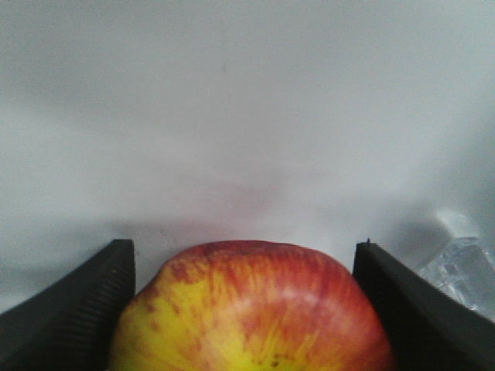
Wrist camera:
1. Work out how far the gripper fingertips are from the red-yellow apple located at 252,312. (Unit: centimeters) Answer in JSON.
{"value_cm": 3.4}
